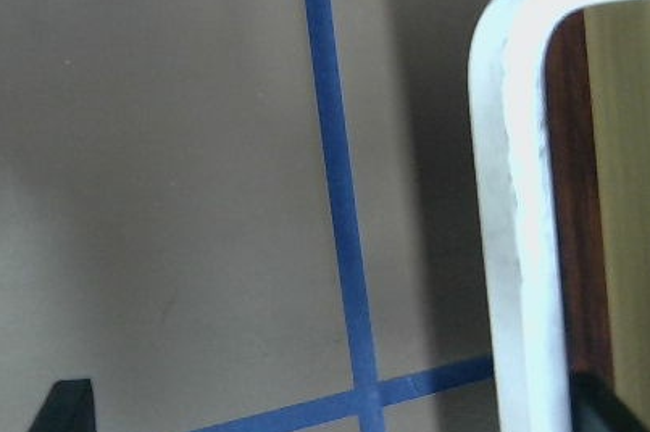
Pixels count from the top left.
How far does the white bent handle near 521,220 sit from the gripper fingertips? Roughly 63 millimeters.
